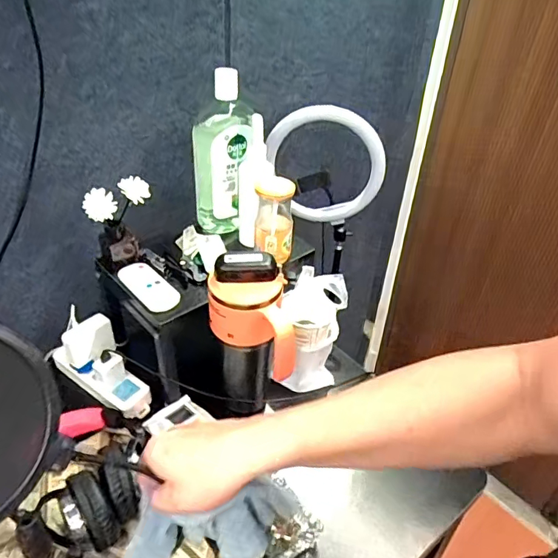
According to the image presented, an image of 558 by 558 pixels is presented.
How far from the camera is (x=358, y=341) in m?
1.855

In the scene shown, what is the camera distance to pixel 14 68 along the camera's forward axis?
2.093 feet

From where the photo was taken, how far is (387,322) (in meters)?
1.856

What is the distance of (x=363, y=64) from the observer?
44.28 inches

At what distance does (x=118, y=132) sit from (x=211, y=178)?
0.548ft

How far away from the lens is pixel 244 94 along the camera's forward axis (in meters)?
0.945

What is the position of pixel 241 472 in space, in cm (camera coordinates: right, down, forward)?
(-3.0, 15.4, 38.6)

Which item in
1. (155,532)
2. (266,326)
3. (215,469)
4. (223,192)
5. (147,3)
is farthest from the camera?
(223,192)

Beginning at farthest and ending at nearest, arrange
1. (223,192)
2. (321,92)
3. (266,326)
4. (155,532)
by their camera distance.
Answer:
(321,92)
(223,192)
(266,326)
(155,532)

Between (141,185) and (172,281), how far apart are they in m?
0.146

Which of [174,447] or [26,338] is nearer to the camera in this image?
[174,447]

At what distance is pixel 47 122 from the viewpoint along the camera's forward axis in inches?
27.54

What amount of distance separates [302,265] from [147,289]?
264mm

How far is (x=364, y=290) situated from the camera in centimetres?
171.1

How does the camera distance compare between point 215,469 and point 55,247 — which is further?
point 55,247

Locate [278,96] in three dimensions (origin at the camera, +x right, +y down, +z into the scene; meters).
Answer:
(-0.002, -0.372, 0.987)

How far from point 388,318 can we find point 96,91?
1375mm

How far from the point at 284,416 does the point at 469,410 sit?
0.491ft

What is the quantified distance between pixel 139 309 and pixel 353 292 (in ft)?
3.623

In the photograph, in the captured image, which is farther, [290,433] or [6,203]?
[6,203]

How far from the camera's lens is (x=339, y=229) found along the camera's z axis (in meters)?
1.078

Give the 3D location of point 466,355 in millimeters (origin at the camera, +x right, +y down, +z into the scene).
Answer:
(162, 66, 418)

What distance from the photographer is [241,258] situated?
622mm
